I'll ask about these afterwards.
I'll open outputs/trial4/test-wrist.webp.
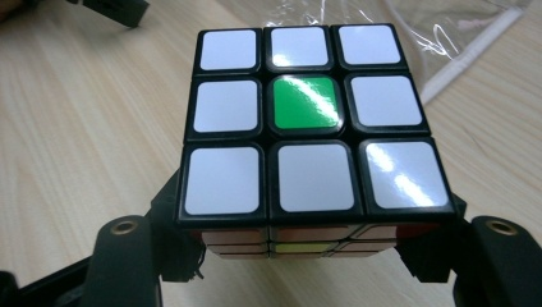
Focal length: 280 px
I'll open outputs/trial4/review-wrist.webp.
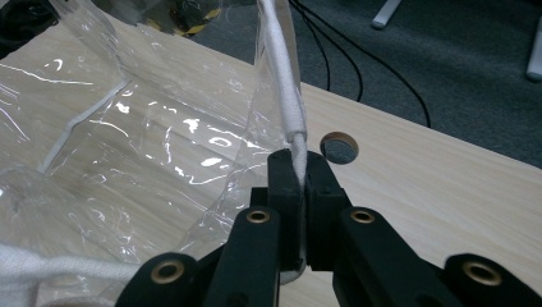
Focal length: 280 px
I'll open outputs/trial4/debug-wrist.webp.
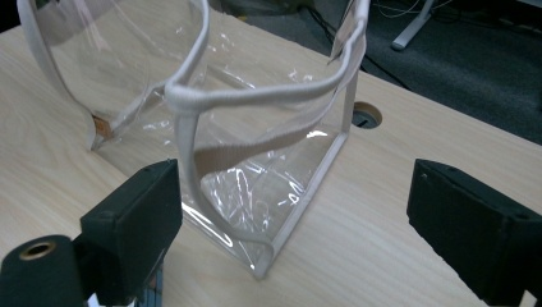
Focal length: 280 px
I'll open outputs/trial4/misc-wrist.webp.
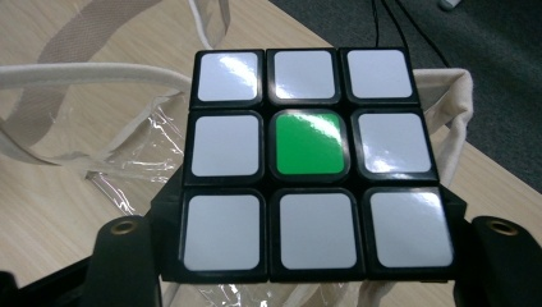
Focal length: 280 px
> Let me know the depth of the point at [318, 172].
2.8 inches
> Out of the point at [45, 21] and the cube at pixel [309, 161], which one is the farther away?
The point at [45, 21]
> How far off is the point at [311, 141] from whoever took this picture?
3.0 inches
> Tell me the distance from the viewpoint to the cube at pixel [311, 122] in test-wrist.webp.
2.3 inches
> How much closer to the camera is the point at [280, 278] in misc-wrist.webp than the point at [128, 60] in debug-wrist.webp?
13.9 inches
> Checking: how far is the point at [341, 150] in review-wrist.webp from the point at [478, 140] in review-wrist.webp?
42.2 inches
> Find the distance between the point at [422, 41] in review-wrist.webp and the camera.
56.7 inches
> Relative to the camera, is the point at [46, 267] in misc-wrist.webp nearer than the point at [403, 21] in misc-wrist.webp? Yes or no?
Yes
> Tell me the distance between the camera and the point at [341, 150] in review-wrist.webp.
14.4 inches
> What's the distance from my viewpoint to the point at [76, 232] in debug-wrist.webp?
10.6 inches
